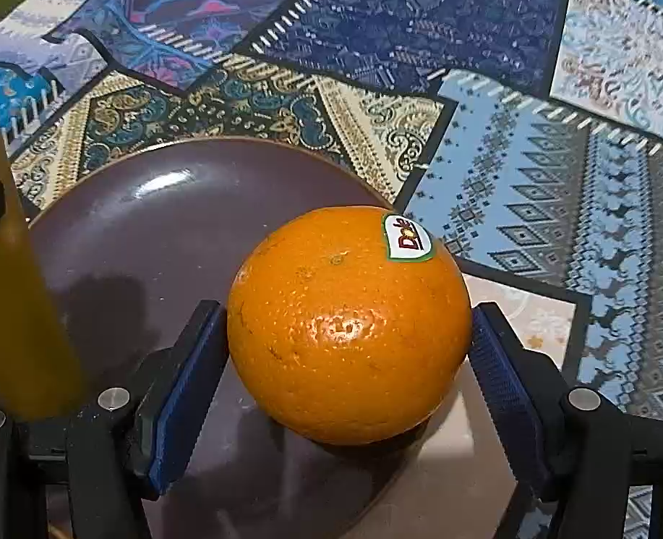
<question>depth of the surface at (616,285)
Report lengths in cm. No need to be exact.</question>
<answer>17 cm</answer>
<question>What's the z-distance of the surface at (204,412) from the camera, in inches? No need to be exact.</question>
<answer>4 in</answer>
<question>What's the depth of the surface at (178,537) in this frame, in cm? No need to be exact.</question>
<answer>13 cm</answer>
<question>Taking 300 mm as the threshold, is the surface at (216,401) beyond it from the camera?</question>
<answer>no</answer>
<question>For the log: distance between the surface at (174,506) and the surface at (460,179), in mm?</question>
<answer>197 mm</answer>
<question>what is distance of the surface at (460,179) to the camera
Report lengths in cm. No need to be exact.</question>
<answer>22 cm</answer>
